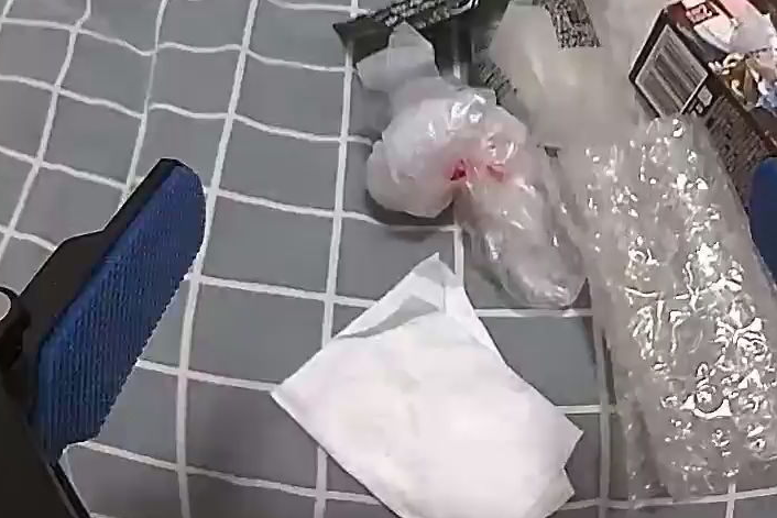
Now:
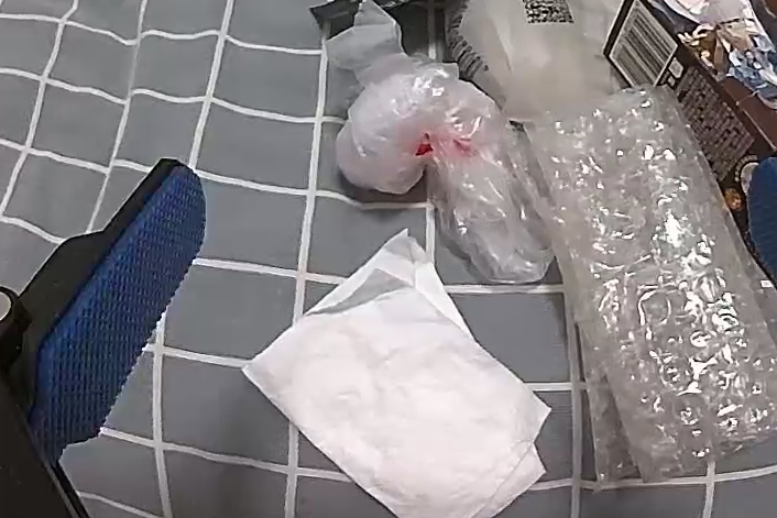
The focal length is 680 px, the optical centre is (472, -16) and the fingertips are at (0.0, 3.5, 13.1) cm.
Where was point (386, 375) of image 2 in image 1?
[420, 399]
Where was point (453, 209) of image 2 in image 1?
[484, 233]
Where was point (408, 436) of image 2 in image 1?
[441, 458]
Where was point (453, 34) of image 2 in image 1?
[482, 56]
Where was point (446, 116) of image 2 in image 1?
[481, 141]
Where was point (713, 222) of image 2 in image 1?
[743, 250]
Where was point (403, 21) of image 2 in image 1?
[435, 43]
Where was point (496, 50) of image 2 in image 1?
[527, 74]
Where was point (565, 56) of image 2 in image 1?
[594, 82]
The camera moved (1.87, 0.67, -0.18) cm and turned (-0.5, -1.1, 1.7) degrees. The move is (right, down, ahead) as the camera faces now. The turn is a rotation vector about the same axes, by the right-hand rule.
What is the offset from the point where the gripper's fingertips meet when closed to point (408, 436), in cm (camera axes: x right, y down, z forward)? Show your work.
In image 1: (441, 458)
Lens distortion: too large to triangulate
Depth ≈ 19.0 cm
Right of the camera ≈ -2.1 cm
Down from the camera ≈ 15.1 cm
From the fingertips = (right, down, depth) - fingertips = (-2.1, 15.1, 19.0) - (0.0, 3.5, 13.1) = (-2.1, 11.6, 5.9) cm
If I closed now, would that point be between the fingertips? no
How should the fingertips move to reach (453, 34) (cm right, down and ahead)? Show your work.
In image 1: (482, 56)
Lens distortion: small
Corrected for the turn = (482, 56) rotated by (0.5, 1.1, -1.7) degrees = (497, 50)
Shift in x = 497 - 453 = 44 px
Pixels from centre = 497 - 472 = 25 px
Depth = (focal length × move right - pixels from centre × move ahead) / shift = (680 × 1.87 - 25 × (-0.18)) / 44 = (1271.6 - (-4.5)) / 44 = 1276.1 / 44 = 29.0 cm
Right of the camera = (x - centre x) × depth / focal length = (453 - 472) × 29.0 / 680 = -0.8 cm
Down from the camera = (y - centre y) × depth / focal length = (34 - (-16)) × 29.0 / 680 = 2.1 cm
From the fingertips = (right, down, depth) - fingertips = (-0.8, 2.1, 29.0) - (0.0, 3.5, 13.1) = (-0.8, -1.4, 15.9) cm
If I closed now, would that point be between the fingertips? no
